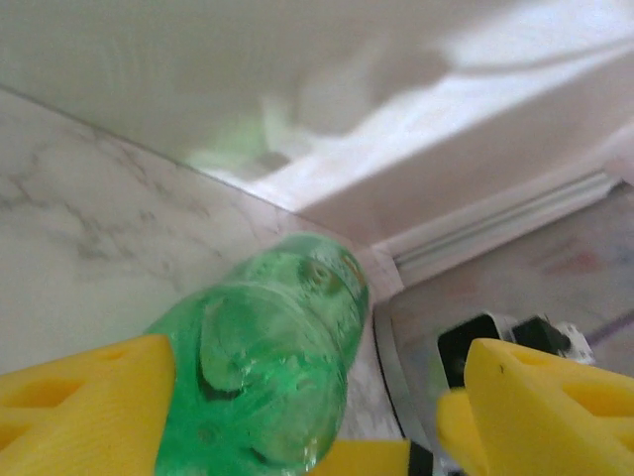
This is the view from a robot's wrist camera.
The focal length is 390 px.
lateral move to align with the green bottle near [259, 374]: left by 0.7 inches
